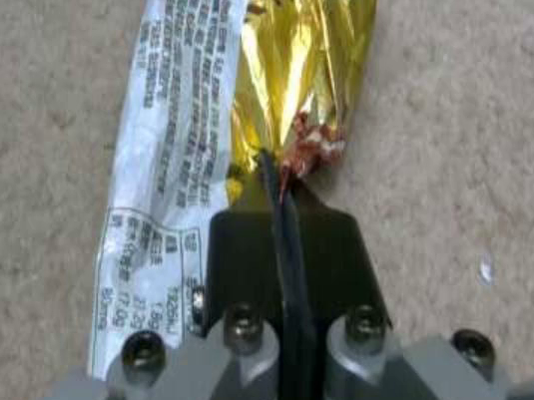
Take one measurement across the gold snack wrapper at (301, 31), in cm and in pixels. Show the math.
Actual size ≈ 4.1 cm
Opposite edges: (245, 20), (369, 44)
Apparent size = sqrt((369 - 245)^2 + (44 - 20)^2) = 126 px
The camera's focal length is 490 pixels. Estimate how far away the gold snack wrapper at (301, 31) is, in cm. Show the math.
Distance = focal length * actual size / apparent size = 490 * 4.1 / 126 = 15.9 cm
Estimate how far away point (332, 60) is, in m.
0.152
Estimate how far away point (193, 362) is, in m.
0.080
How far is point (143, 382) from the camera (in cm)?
8.6
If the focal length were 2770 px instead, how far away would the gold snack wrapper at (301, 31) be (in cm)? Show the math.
Distance = focal length * actual size / apparent size = 2770 * 4.1 / 126 = 90.1 cm
